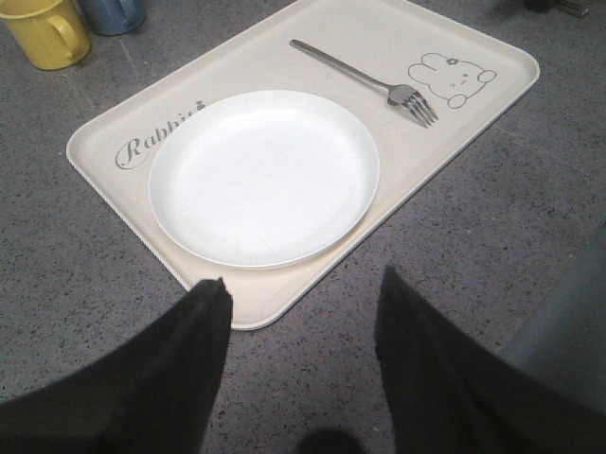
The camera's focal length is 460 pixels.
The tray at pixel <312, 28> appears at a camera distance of 51.4 cm.
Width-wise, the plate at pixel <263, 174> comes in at 18.3 cm.
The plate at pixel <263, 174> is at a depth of 38.8 cm.
